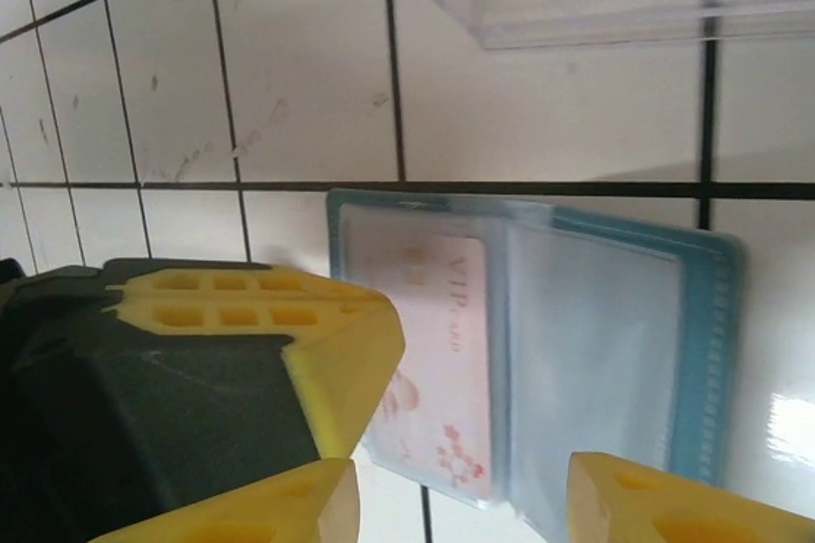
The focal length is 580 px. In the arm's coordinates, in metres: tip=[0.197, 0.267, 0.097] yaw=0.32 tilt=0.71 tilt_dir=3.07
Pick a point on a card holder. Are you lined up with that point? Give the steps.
Card holder: pixel (625, 340)
Going straight down, the gripper lands at: (647, 349)
Gap right in the image ≈ -0.006 m
Gap up in the image ≈ 0.001 m
Image right, in the arm's axes = (cos(yaw), sin(yaw)) = (cos(0.32), sin(0.32)) = (0.949, 0.315)
Image up, in the arm's axes = (-sin(yaw), cos(yaw)) = (-0.315, 0.949)
Move = gap right · image right + gap up · image up = -0.006 · (0.949, 0.315) + 0.001 · (-0.315, 0.949) = (-0.006, -0.001) m
Goal = tip + move = (0.197, 0.267) + (-0.006, -0.001) = (0.191, 0.266) m
Distance to move = √((-0.006)² + (-0.001)²) = 0.006 m
Lined up (within 0.02 m)? 0.006 < 0.02, so yes
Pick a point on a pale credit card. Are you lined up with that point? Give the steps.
Pale credit card: pixel (435, 354)
Going straight down, the gripper lands at: (647, 349)
Gap right in the image ≈ -0.068 m
Gap up in the image ≈ -0.013 m
Image right, in the arm's axes = (cos(yaw), sin(yaw)) = (cos(0.32), sin(0.32)) = (0.949, 0.315)
Image up, in the arm's axes = (-sin(yaw), cos(yaw)) = (-0.315, 0.949)
Move = gap right · image right + gap up · image up = -0.068 · (0.949, 0.315) + (-0.013) · (-0.315, 0.949) = (-0.060, -0.034) m
Goal = tip + move = (0.197, 0.267) + (-0.060, -0.034) = (0.137, 0.233) m
Distance to move = √((-0.060)² + (-0.034)²) = 0.069 m
Lined up (within 0.02 m)? 0.069 ≥ 0.02, so no
